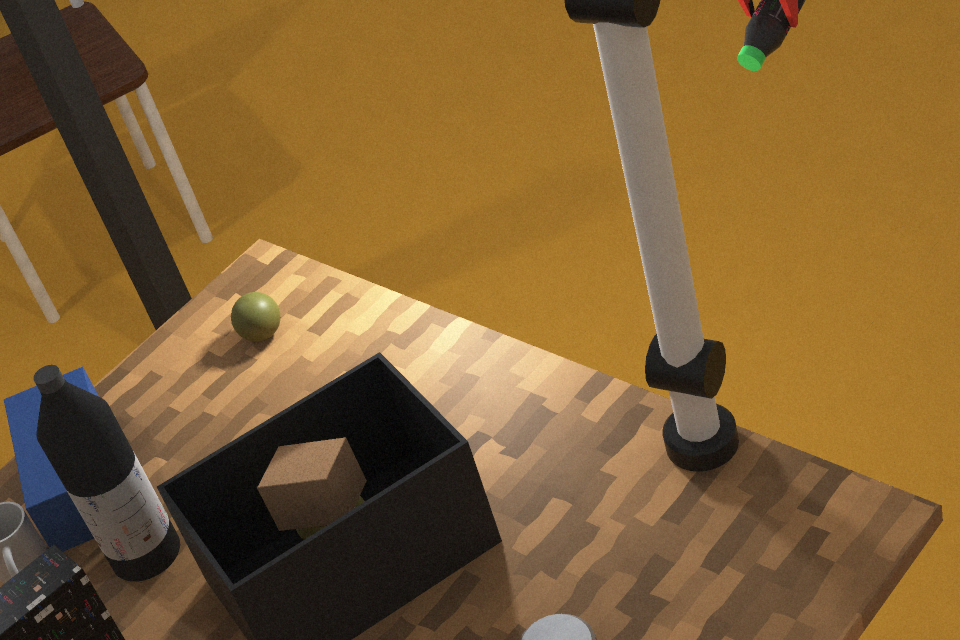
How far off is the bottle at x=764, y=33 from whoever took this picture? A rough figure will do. It's 2.0 m away.
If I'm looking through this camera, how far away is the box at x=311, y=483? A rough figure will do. Roughly 1.9 m.
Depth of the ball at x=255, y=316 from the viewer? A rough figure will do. Maybe 2.3 m.
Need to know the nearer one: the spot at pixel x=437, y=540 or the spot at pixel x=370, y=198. The nearer one is the spot at pixel x=437, y=540.
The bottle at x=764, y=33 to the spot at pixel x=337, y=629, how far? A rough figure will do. Best guess: 0.8 m.
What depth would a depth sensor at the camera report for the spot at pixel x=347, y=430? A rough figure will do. It's 2.0 m away.
